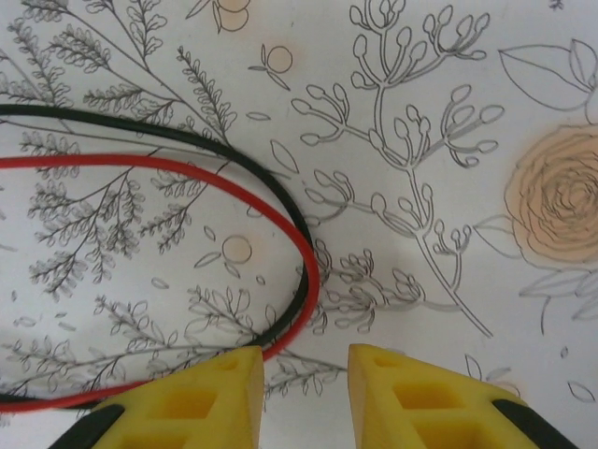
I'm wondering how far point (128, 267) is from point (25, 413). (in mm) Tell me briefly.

approx 72 millimeters

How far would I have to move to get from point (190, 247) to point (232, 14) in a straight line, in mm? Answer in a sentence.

I get 66 millimeters.

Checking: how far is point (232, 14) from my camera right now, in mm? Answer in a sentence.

That's 96 millimeters.

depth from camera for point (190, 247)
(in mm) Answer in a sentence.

Point (190, 247) sits about 111 millimeters away.

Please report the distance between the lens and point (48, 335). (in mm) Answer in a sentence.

I'd say 122 millimeters.

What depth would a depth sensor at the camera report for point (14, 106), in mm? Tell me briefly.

105 millimeters or so.

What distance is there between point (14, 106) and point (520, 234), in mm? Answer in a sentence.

I get 150 millimeters.

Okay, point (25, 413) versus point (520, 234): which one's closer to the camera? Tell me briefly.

Point (520, 234), it seems.

